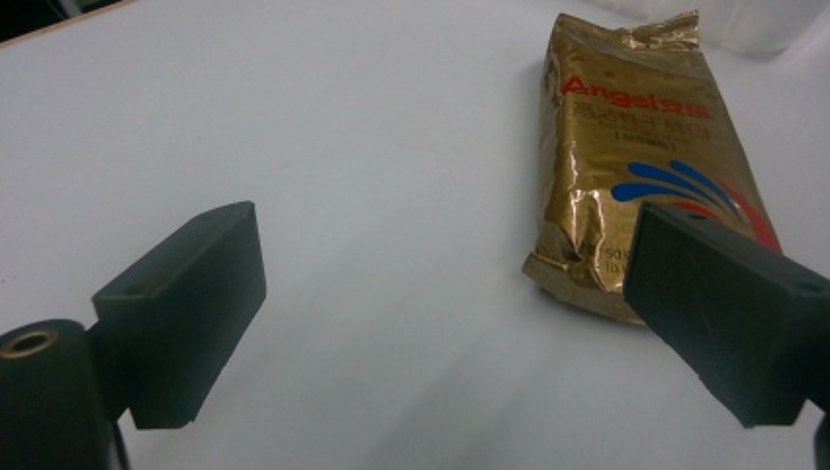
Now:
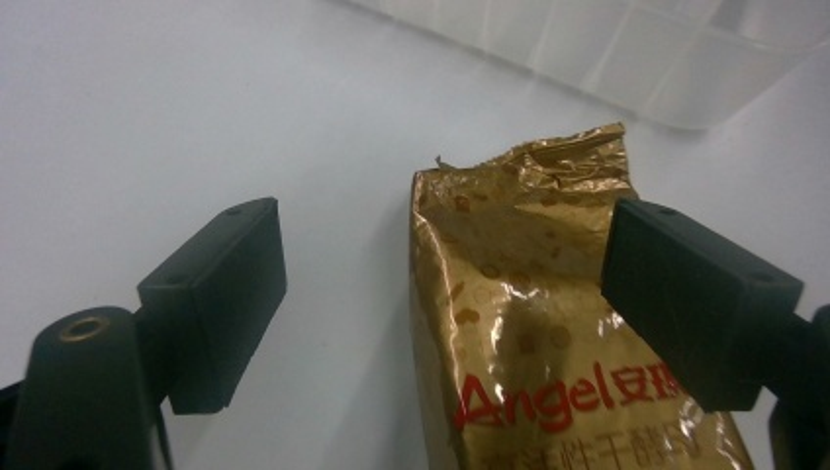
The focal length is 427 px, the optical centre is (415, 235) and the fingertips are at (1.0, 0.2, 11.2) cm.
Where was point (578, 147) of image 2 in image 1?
[664, 29]
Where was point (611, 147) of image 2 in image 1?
[688, 29]
